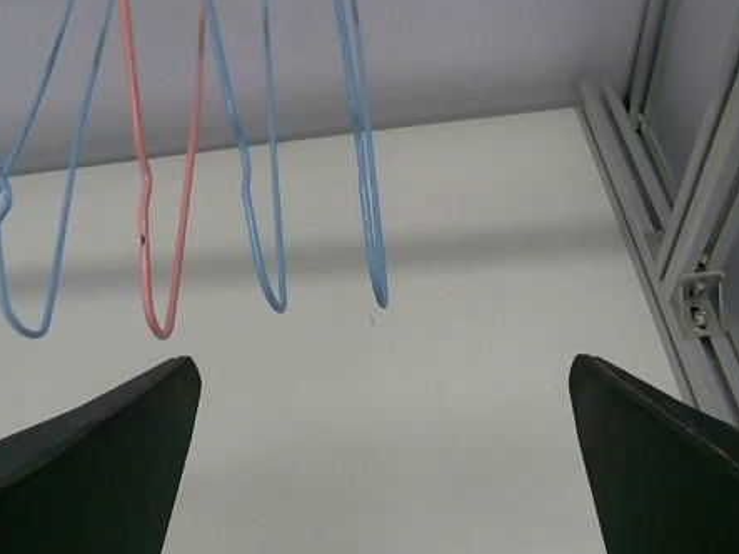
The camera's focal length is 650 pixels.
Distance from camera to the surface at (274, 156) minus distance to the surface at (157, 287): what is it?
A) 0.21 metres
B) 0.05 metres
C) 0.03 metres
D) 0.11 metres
D)
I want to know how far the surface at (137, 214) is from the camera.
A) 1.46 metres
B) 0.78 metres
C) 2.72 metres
B)
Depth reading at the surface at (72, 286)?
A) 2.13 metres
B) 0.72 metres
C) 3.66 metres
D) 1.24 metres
B)
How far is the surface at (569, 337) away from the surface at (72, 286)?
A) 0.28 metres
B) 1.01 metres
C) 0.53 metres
C)
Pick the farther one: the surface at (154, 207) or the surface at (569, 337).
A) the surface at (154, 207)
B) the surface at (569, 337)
A)
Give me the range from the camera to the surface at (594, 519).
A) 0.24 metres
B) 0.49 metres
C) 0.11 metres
B)
